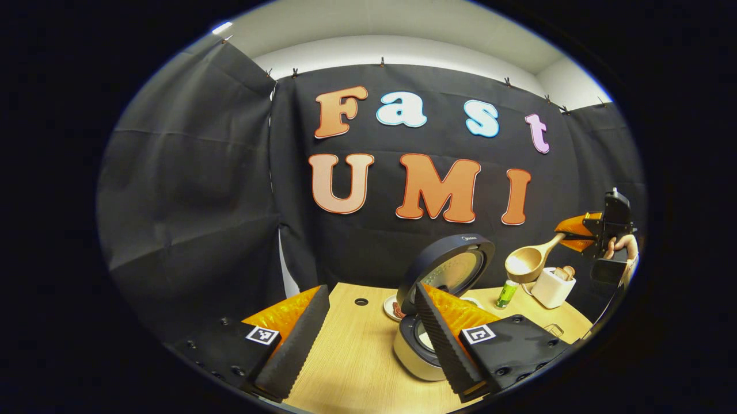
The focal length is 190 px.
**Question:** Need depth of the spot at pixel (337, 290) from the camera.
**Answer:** 77.5 cm

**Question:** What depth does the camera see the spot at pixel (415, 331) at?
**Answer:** 30.7 cm

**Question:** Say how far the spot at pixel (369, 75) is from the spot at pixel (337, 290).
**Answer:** 125.3 cm

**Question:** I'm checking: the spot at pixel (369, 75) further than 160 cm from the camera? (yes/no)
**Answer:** no

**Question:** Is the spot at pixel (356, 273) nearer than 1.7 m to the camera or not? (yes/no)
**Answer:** yes

